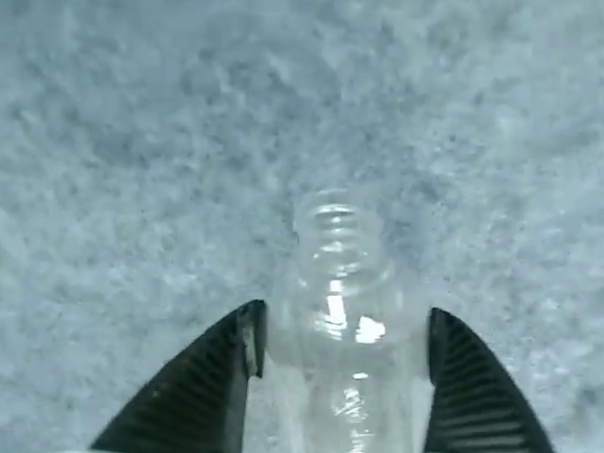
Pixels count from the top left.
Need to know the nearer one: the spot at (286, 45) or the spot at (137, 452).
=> The spot at (137, 452).
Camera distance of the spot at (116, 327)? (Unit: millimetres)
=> 156 mm.
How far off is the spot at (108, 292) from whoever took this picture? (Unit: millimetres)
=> 149 mm.
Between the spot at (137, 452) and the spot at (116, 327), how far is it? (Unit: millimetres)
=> 86 mm.
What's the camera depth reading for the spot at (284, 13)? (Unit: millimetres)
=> 107 mm.
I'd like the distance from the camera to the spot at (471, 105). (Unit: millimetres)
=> 110 mm.
